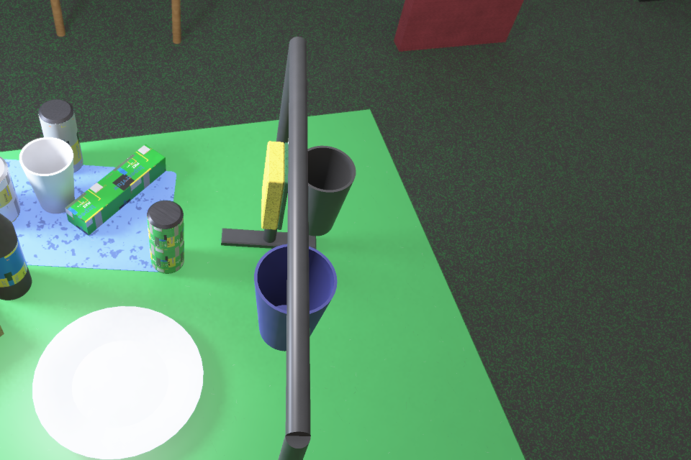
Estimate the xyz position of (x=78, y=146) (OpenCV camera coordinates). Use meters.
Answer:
(-0.448, -0.140, 1.226)

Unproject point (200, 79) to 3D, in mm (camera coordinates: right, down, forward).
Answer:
(-486, -505, 2452)

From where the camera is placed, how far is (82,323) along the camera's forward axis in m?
1.089

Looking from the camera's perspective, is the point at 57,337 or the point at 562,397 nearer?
the point at 57,337

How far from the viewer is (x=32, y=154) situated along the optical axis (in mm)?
1157

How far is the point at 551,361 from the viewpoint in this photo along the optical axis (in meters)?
2.050

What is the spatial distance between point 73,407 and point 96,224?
0.310 m

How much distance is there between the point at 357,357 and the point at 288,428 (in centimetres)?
54.5

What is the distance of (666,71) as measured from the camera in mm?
2903

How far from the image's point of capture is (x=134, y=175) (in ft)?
4.049

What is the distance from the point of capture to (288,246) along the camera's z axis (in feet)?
2.361

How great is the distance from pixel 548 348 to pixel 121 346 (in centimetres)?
134.5

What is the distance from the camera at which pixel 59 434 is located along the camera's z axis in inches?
39.05

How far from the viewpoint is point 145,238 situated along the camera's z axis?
1.211 m

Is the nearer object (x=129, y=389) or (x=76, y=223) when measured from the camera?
(x=129, y=389)

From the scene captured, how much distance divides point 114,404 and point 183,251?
25.8 centimetres

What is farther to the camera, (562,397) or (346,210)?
(562,397)
